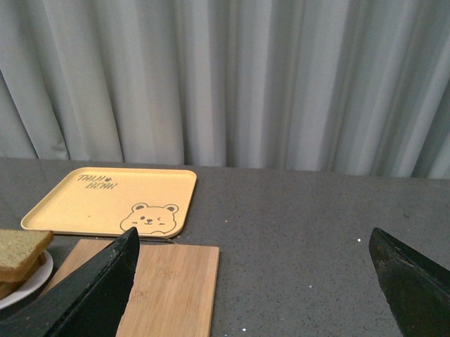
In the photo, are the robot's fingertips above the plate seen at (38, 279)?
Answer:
Yes.
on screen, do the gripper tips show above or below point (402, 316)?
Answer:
In the shot, the gripper tips are above point (402, 316).
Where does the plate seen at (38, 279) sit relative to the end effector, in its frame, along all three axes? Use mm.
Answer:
The move that takes the tool tip to the plate seen at (38, 279), in its own frame, is 280 millimeters left, 267 millimeters down and 193 millimeters forward.
